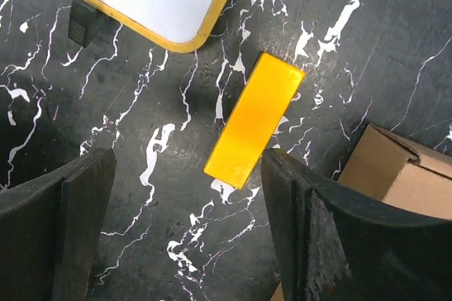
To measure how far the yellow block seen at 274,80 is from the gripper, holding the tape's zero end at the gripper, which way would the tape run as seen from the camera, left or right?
Right
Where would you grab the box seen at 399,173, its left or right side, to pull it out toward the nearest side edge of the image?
Right
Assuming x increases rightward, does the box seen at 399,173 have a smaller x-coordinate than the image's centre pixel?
No
